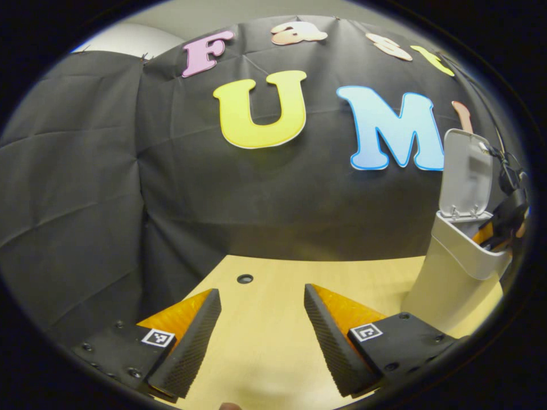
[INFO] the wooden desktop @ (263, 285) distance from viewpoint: 543 millimetres
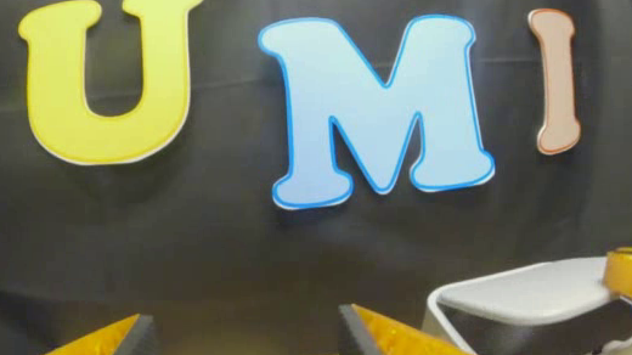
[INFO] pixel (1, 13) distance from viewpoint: 464 millimetres
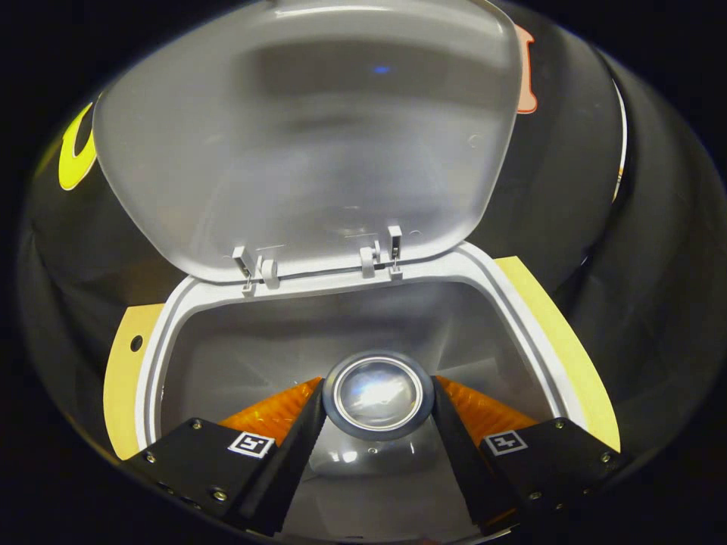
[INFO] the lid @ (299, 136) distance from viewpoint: 75 millimetres
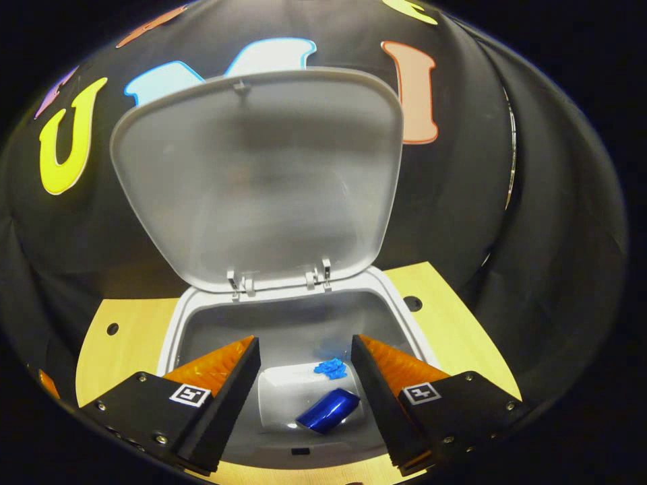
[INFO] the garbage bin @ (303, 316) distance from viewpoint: 221 millimetres
